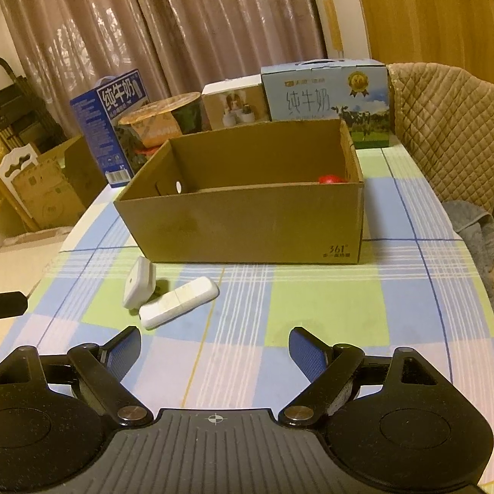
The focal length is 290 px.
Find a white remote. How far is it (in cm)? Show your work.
Location: (200, 290)
Edge pixels: (140, 320), (215, 284)
Size in pixels = √((215 - 140)² + (320 - 284)²) = 83 px
Real size ≈ 11.2 cm
Depth = focal length × real size / size in pixels = 290 × 11.2 / 83 = 39.1 cm
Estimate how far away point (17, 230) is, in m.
1.42
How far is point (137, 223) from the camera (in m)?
0.40
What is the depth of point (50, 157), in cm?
116.9
